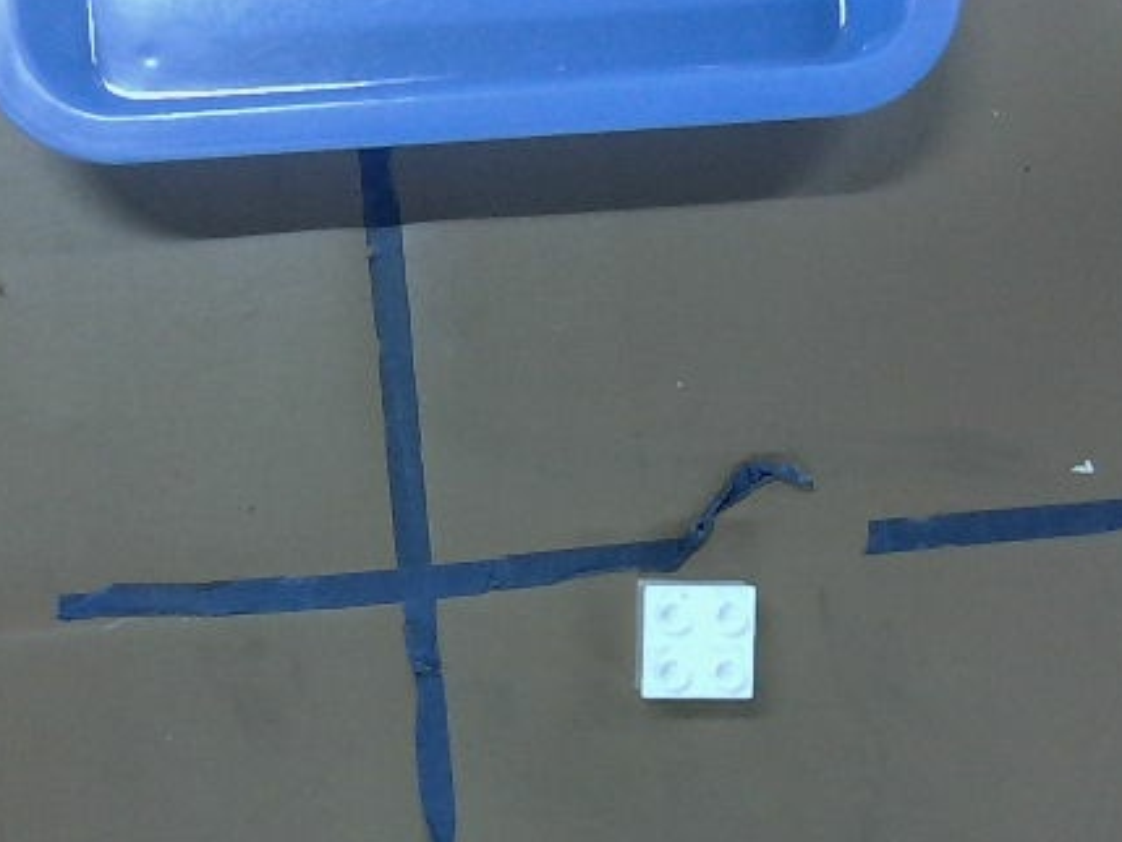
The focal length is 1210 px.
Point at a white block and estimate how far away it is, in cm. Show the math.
Pixel: (697, 628)
Opposite edges: (697, 581), (697, 699)
Apparent span = 699 - 581 = 118 px
True span: about 3.4 cm
Distance = focal length * true span / apparent span = 1210 * 3.4 / 118 = 34.9 cm
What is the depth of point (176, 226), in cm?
34.8
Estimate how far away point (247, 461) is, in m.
0.35
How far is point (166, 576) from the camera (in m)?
0.35
